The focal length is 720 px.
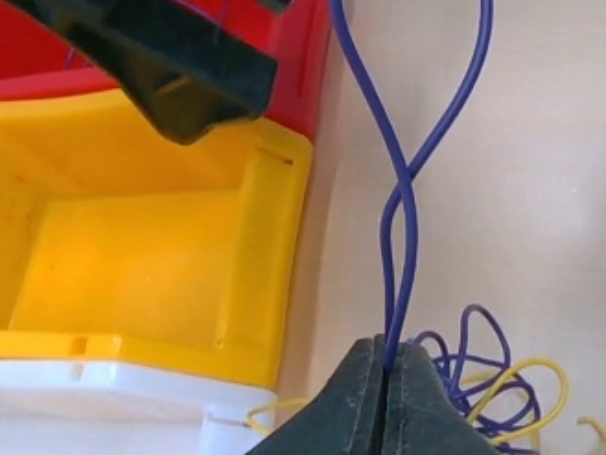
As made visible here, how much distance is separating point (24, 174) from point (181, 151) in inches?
3.78

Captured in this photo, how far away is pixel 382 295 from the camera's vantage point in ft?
1.09

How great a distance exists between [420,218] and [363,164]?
4.4cm

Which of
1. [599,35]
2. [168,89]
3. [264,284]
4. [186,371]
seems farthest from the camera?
[599,35]

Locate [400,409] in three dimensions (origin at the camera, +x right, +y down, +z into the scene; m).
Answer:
(0.014, 0.026, 0.099)

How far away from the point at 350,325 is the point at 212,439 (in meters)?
0.08

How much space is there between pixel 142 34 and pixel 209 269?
16.9 cm

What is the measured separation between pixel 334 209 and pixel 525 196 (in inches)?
3.71

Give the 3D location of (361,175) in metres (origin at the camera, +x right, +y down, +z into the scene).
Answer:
(0.030, -0.026, 0.363)

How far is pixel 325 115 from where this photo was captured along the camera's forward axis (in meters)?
0.39

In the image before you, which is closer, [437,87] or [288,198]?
[288,198]

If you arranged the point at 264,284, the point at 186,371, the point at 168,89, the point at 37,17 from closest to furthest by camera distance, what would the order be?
the point at 37,17 → the point at 168,89 → the point at 186,371 → the point at 264,284

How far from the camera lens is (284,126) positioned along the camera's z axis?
0.34 meters

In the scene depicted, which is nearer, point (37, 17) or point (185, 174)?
point (37, 17)

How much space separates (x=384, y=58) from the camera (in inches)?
15.31

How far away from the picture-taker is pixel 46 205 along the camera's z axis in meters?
0.42

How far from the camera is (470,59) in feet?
1.21

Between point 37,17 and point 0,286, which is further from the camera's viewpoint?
point 0,286

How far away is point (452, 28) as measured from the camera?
14.98 inches

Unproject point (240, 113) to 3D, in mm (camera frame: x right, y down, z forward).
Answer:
(-20, -39, 256)

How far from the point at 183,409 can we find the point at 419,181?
0.495ft

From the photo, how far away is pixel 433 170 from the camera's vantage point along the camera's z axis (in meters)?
0.35

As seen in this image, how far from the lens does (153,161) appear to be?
1.220 feet
